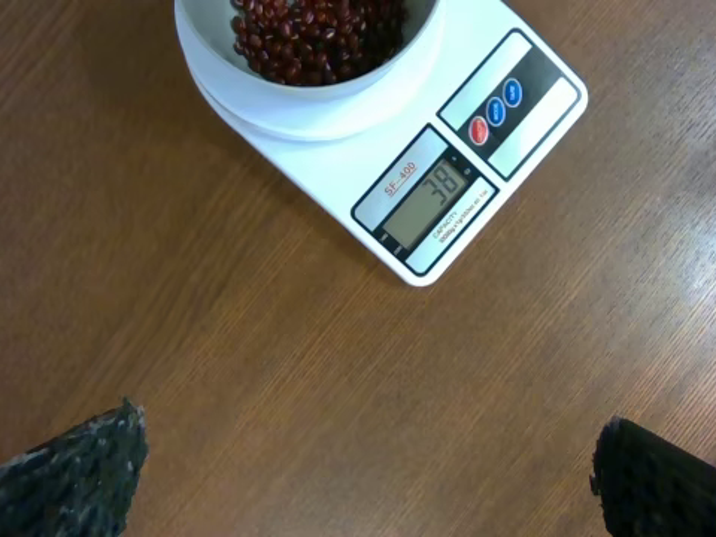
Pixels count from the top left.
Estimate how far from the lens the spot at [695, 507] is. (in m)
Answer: Roughly 0.068 m
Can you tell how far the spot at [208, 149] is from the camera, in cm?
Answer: Roughly 29.5 cm
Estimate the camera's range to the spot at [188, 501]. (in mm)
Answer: Roughly 291 mm
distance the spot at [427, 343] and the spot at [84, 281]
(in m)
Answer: Roughly 0.209 m
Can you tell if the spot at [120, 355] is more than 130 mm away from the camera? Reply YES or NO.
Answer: YES
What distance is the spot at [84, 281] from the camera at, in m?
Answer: Roughly 0.296 m
